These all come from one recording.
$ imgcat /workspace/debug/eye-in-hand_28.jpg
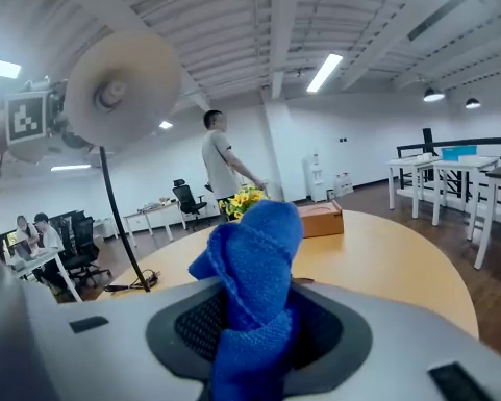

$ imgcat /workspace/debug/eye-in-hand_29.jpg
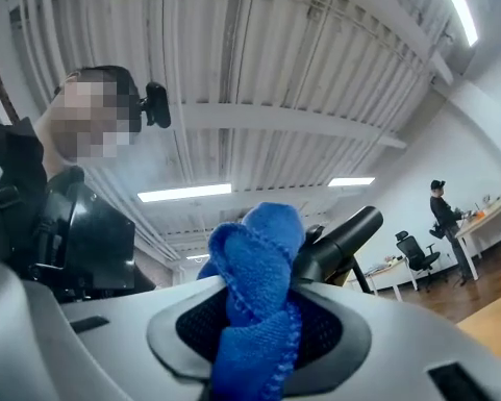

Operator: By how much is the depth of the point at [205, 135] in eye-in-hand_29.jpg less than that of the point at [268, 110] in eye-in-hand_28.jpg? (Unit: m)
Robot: 1.42 m
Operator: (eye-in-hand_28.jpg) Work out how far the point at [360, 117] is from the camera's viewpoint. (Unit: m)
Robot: 3.30 m
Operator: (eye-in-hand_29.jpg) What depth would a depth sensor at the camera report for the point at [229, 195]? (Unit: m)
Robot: 3.09 m
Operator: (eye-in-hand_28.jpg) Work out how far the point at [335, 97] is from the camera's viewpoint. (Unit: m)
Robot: 3.26 m
